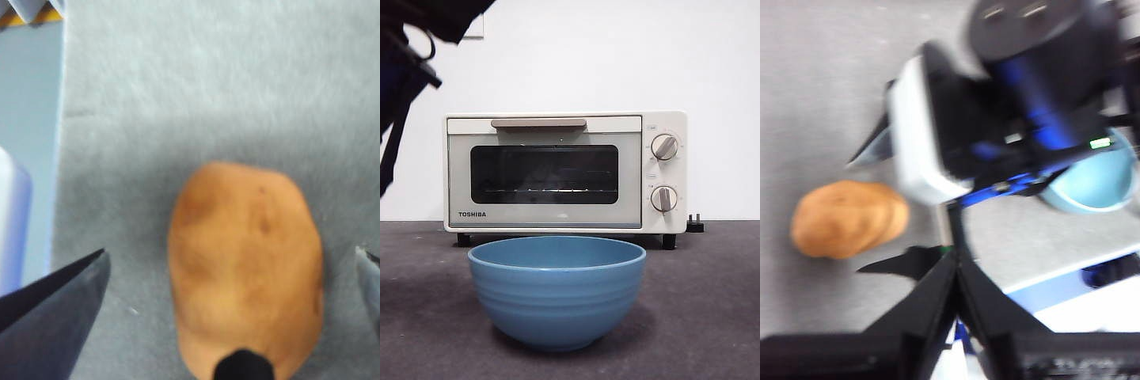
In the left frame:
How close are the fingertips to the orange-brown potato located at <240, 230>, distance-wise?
1.9 centimetres
